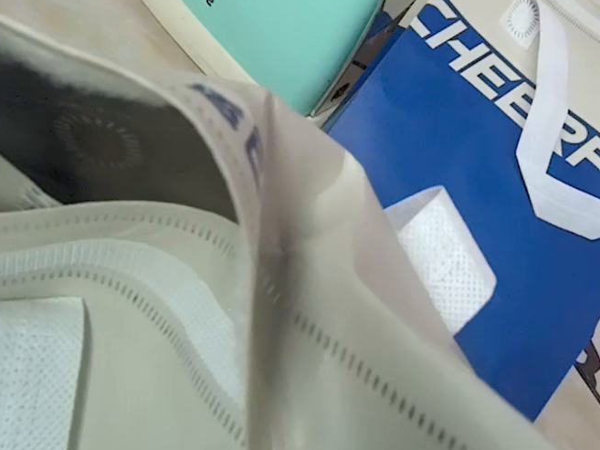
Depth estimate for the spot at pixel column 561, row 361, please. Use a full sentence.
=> From the viewpoint of this photo, the spot at pixel column 561, row 361 is 35.6 cm away.
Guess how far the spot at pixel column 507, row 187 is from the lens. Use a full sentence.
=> Measured from the camera, the spot at pixel column 507, row 187 is 34.7 cm away.
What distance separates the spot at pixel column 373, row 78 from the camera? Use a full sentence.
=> In this image, the depth of the spot at pixel column 373, row 78 is roughly 34.8 cm.
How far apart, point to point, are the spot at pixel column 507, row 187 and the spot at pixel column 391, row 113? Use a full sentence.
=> In the real scene, the spot at pixel column 507, row 187 and the spot at pixel column 391, row 113 are separated by 7.9 cm, point to point.
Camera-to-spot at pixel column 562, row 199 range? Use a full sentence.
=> The distance between the camera and the spot at pixel column 562, row 199 comes out to 34.1 cm.
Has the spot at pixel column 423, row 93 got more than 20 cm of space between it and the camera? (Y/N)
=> Y
